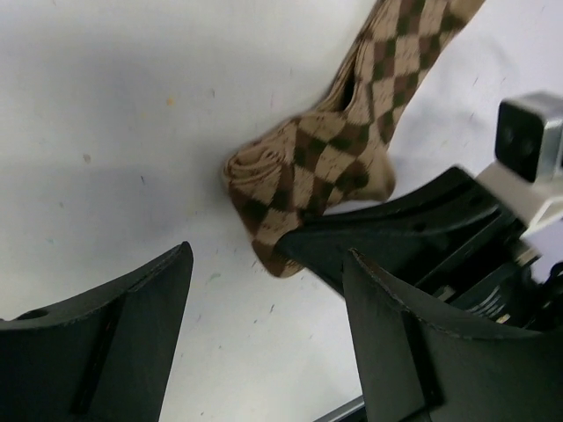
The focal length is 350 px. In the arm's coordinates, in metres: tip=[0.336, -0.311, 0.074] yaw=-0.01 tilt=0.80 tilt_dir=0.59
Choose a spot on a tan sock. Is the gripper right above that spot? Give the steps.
Tan sock: pixel (323, 158)
Going straight down, the gripper lands at: (200, 208)
Error right in the picture ~ 0.080 m
Error up in the picture ~ 0.016 m
Picture right, in the arm's axes = (cos(yaw), sin(yaw)) = (cos(-0.01), sin(-0.01)) = (1.000, -0.010)
Picture up, in the arm's axes = (-sin(yaw), cos(yaw)) = (0.010, 1.000)
Move = error right * picture right + error up * picture up = 0.080 * (1.000, -0.010) + 0.016 * (0.010, 1.000) = (0.080, 0.015) m
New position = tip + move = (0.336, -0.311) + (0.080, 0.015) = (0.416, -0.296) m
Length of the move = sqrt(0.080**2 + 0.015**2) = 0.081 m
Lined up (within 0.02 m)? 0.081 >= 0.02, so no
